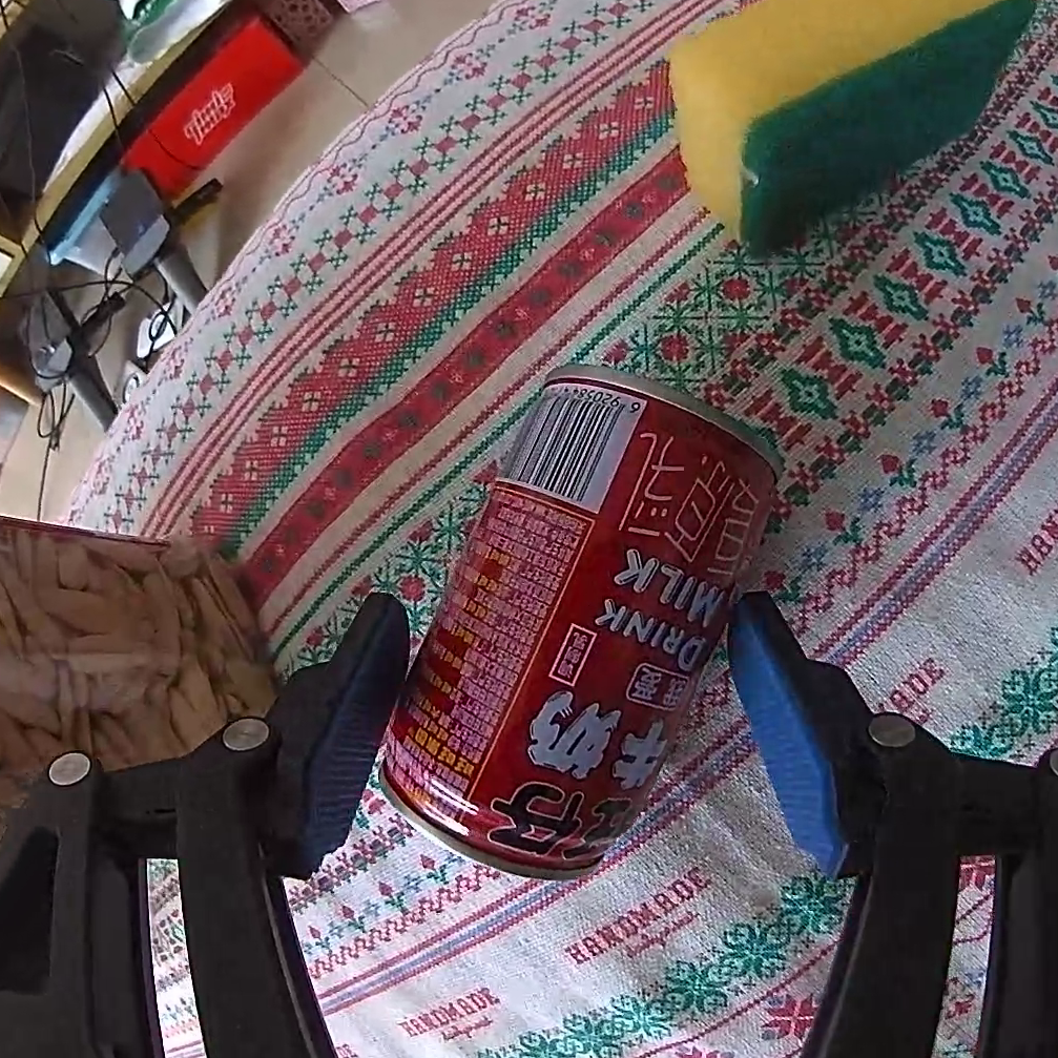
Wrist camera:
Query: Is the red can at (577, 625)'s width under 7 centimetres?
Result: Yes
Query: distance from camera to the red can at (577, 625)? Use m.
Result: 0.099 metres
